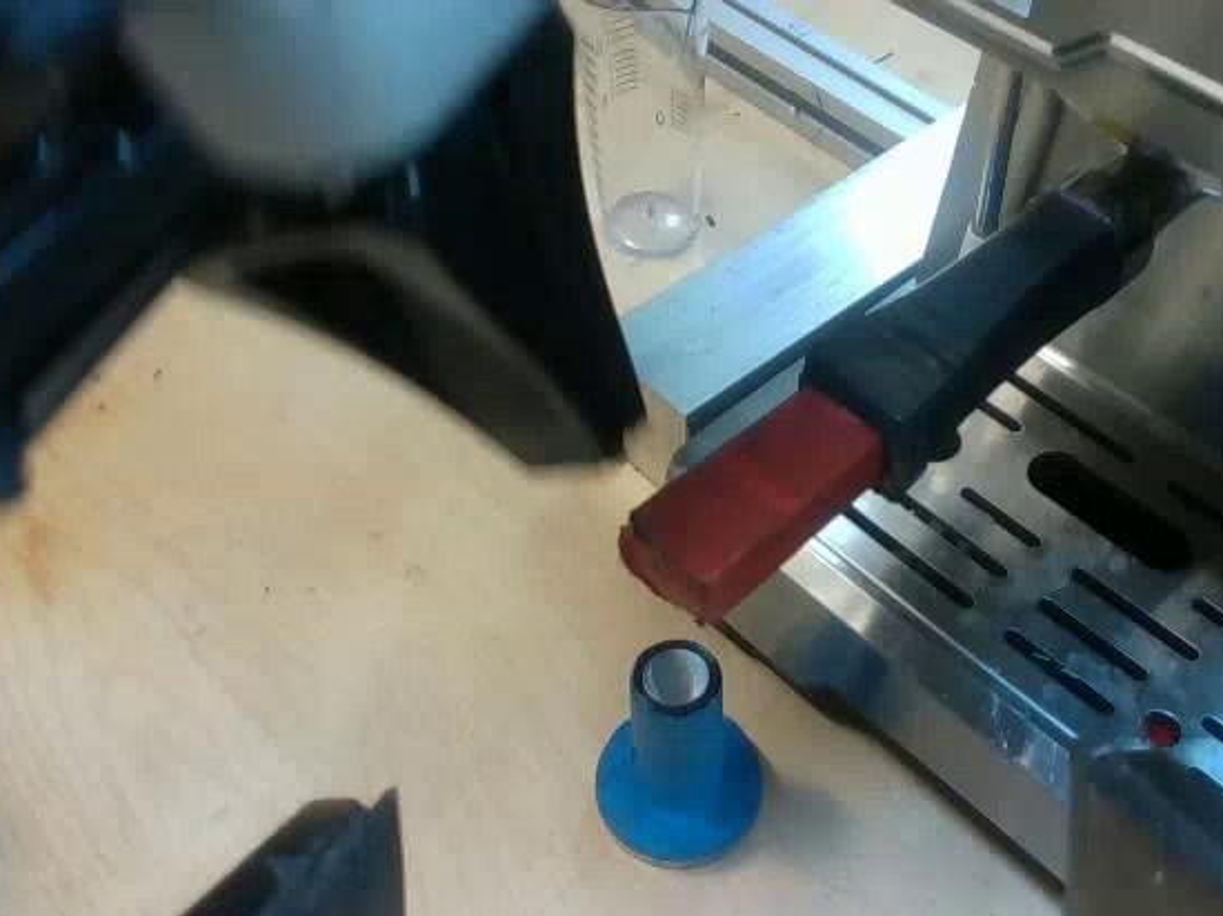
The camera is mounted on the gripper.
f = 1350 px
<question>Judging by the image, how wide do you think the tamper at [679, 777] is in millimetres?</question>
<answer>48 mm</answer>
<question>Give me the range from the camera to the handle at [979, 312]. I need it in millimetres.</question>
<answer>261 mm</answer>
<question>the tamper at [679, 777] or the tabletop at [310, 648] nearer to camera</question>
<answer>The tamper</answer>
